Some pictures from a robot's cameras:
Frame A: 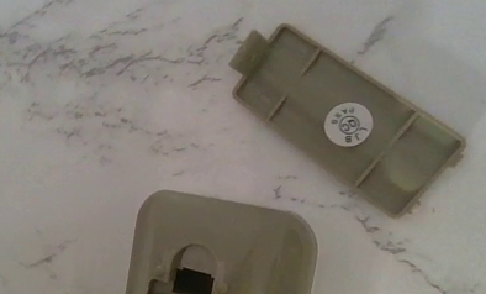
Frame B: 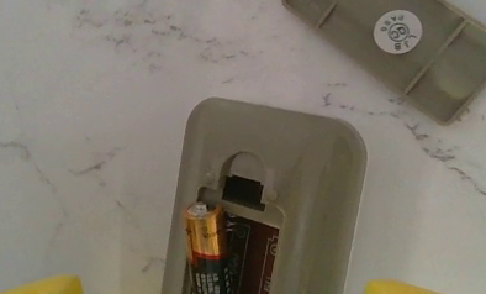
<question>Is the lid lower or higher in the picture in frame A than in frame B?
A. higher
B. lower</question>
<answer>B. lower</answer>
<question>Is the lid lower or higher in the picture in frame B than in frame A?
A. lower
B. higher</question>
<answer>B. higher</answer>
